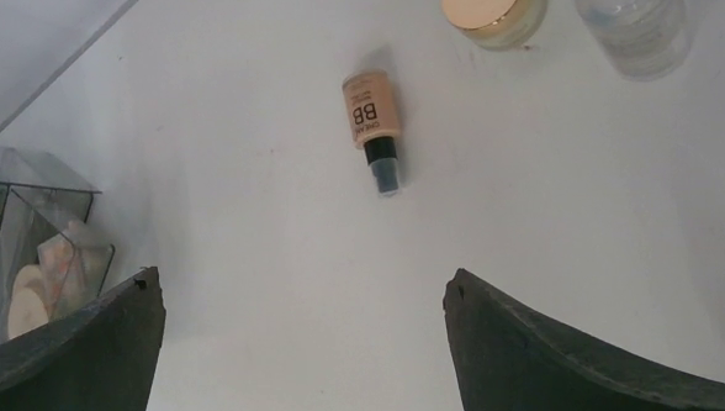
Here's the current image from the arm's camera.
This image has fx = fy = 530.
What distance separates the point at 42,109 from the camera? In mm, please.
760
What is the depth value of the point at 51,306? In mm, please.
565
From the camera, how far is the point at 534,221? In mm, please.
358
does the camera sit more than 200 mm from the point at 577,58
yes
